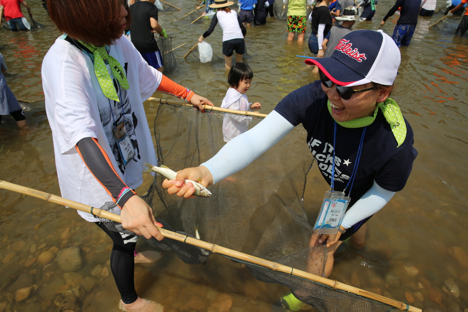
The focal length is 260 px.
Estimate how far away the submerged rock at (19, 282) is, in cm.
261.3
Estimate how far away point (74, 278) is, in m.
2.67
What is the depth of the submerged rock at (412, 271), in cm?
279.3
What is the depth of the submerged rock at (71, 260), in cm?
280.5
